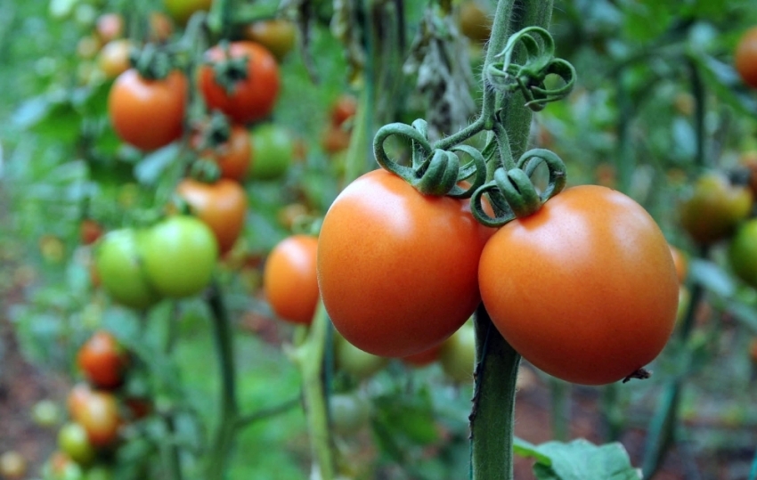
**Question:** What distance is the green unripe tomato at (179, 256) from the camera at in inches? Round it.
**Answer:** 26 in

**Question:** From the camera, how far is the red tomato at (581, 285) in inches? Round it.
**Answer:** 12 in

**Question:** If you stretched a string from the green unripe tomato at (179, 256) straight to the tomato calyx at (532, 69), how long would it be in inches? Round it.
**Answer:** 15 in

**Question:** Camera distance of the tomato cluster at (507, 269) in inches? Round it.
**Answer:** 12 in

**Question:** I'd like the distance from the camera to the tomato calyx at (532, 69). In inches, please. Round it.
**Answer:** 13 in

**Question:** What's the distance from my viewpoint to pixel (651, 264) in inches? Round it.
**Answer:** 12 in

